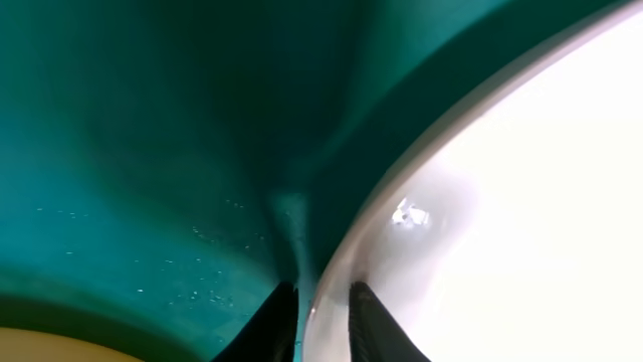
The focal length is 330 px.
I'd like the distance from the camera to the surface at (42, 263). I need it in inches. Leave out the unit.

3.5

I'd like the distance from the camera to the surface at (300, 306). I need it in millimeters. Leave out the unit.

103

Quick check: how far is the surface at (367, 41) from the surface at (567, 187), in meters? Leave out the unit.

0.071

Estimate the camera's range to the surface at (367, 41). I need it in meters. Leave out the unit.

0.065

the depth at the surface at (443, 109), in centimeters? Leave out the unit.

7.8

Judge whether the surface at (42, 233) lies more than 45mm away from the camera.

Yes.

